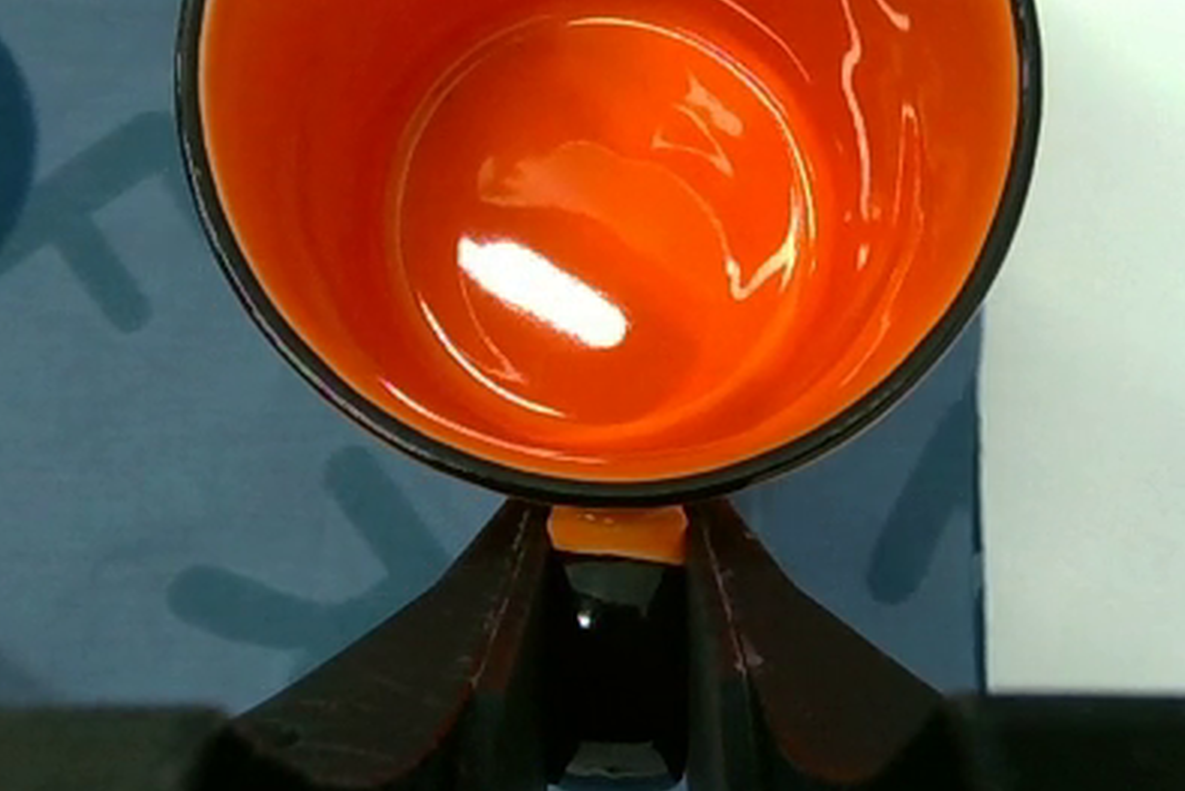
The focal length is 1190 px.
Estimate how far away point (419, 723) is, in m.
0.076
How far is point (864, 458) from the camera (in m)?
0.240
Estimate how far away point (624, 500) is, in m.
0.117
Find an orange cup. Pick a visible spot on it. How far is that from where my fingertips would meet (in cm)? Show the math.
Where the fingertips would meet: pixel (615, 513), depth ≈ 14.9 cm
Orange cup: pixel (609, 49), depth ≈ 15.6 cm
Ahead = object depth - fingertip depth = 15.6 - 14.9 = 0.7 cm
Right of the fingertips ≈ -0.1 cm
Down from the fingertips ≈ -6.0 cm
Distance = √(ahead² + right² + down²) = √(0.7² + (-0.1)² + (-6.0)²) = 6.0 cm
